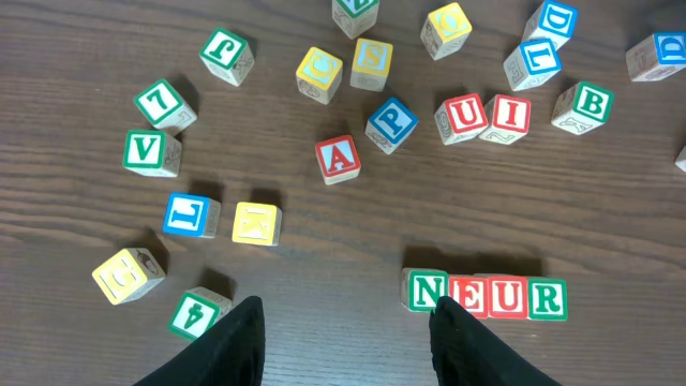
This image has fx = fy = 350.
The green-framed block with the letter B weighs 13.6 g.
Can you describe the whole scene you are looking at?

I see many small toy blocks with letters and numbers, framed in red, green, blue and yellow, scattered over a dark wooden surface. A few of them are lined up in a row on the lower right, and two black gripper fingers reach in from the bottom edge.

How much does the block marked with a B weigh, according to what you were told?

The block marked with a B weighs 13.6 g.

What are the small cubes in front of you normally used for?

Learning letters and playing

In this picture, how far from the camera is the yellow-faced cube @ (255,223)? In cm, please. Roughly is fine. Digits only.

26

Estimate depth: the point at (418,226). In cm, please. Roughly is fine. Digits only.

30

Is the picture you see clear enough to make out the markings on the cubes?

Yes, the image is clear enough that most of the markings can be read.

Tell me the distance between the camera and the point at (291,21). In cm, please. Roughly is fine. Digits only.

32

